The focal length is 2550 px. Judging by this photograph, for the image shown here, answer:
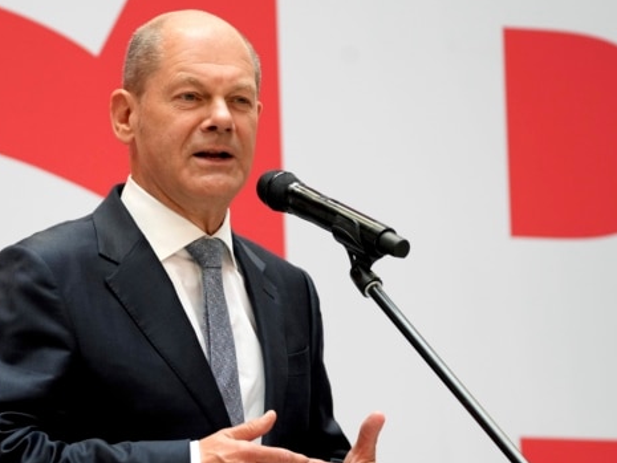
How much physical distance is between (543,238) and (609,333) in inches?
14.6

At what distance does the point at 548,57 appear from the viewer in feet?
24.9

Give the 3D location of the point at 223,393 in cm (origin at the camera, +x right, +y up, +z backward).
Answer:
(-16, -30, -469)

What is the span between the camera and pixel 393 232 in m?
4.15

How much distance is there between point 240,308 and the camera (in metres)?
5.05

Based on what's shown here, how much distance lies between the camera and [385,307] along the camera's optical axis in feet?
13.6

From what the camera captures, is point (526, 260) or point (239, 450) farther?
point (526, 260)

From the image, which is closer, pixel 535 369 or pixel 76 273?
pixel 76 273

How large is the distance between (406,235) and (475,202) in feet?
0.94

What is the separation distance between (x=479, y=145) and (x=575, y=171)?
1.20 ft

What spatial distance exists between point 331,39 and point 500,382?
1.08 m

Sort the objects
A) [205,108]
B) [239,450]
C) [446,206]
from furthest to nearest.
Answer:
1. [446,206]
2. [205,108]
3. [239,450]

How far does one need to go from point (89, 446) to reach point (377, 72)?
314 cm

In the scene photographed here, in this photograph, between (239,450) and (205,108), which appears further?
(205,108)

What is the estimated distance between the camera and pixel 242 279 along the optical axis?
5.19 m

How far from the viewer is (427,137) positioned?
7.29m

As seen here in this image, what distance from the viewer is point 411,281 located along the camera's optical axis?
7108 mm

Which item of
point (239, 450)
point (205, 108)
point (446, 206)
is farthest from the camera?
point (446, 206)

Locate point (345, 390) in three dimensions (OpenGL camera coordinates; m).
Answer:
(0.10, -0.43, -6.90)

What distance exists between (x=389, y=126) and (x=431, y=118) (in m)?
0.16

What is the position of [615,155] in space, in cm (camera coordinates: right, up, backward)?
(92, 23, -767)

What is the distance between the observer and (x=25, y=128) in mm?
6464

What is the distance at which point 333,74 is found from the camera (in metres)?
7.11
